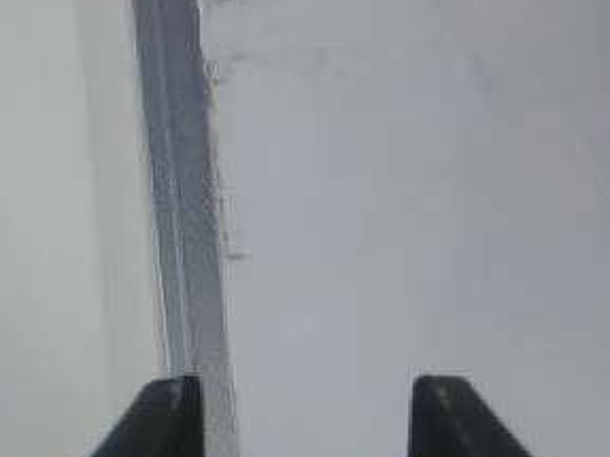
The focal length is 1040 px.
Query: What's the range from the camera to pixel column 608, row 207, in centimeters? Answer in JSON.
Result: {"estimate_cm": 28.8}
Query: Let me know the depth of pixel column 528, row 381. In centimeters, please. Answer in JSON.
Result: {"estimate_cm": 28.7}
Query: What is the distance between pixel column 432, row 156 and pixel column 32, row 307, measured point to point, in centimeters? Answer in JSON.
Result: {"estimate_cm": 11.5}
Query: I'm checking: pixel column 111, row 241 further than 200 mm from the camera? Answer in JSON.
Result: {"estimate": true}
